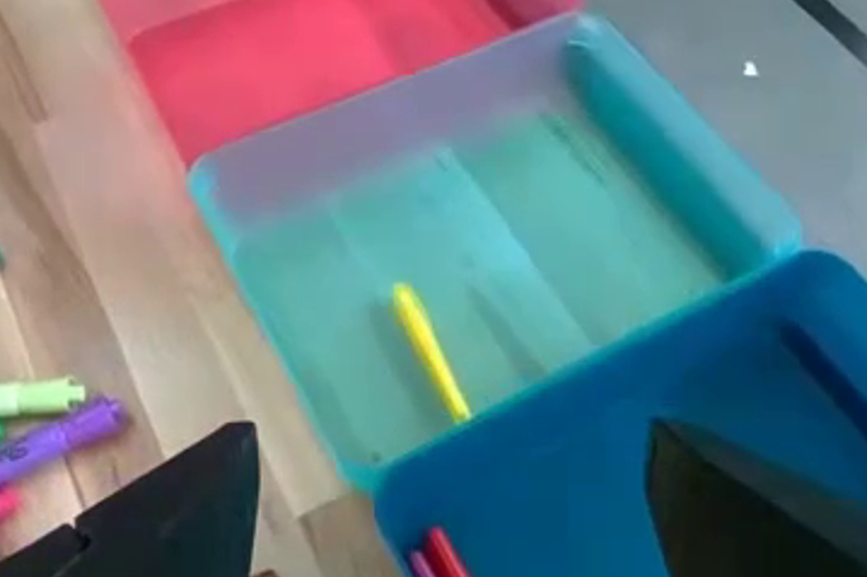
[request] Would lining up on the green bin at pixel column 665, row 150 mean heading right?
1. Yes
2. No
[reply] 1.
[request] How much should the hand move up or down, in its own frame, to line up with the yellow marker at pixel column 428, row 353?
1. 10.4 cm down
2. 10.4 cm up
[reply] 1.
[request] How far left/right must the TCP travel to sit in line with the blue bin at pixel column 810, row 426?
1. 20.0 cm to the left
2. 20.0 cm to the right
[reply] 2.
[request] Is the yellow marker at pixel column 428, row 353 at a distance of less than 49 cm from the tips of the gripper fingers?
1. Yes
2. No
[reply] 1.
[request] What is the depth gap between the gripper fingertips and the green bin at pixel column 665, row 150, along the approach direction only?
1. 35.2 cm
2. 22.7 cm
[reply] 1.
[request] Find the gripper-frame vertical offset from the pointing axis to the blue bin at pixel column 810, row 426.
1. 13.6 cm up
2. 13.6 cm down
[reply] 2.
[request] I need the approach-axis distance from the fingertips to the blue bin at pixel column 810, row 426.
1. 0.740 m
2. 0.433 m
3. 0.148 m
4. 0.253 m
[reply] 4.
